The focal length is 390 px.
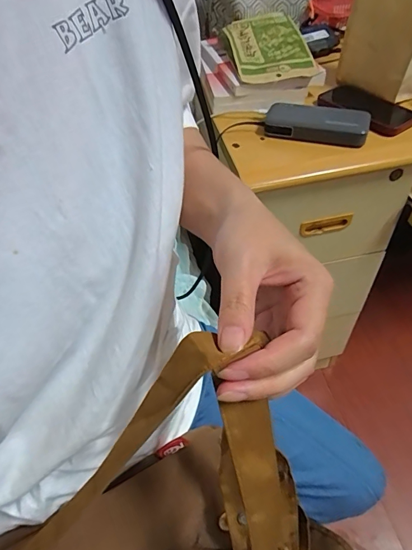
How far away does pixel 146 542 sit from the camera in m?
0.35

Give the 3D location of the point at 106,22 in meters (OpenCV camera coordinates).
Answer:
(-0.053, -0.133, 0.208)

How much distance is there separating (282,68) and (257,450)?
0.67m

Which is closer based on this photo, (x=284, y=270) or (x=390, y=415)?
(x=284, y=270)

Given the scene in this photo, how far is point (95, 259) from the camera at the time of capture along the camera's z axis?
0.24 m

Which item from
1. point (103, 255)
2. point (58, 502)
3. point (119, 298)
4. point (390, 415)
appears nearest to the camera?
point (103, 255)

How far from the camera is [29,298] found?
216 mm

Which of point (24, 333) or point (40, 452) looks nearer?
point (24, 333)

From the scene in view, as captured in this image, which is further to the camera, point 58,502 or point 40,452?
point 58,502

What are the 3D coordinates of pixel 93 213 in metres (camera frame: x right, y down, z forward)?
(-0.066, -0.036, 0.233)

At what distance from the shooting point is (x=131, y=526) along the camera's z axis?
1.111 feet

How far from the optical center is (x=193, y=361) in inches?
8.17

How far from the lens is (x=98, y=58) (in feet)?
0.69

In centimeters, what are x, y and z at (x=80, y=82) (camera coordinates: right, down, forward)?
(-6.5, -10.0, 20.5)

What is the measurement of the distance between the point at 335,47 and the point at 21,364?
961 mm

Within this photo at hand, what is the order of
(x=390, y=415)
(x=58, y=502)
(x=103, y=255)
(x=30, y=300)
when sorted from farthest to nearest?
(x=390, y=415)
(x=58, y=502)
(x=103, y=255)
(x=30, y=300)

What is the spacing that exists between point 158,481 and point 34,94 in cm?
31.5

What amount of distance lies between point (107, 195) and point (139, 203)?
0.02m

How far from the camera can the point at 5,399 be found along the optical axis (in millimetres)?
223

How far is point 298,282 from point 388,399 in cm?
105.1

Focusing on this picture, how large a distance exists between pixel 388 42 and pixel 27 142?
0.71 m

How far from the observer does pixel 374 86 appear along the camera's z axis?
0.72 meters

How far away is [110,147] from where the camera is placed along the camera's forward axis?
0.23 metres
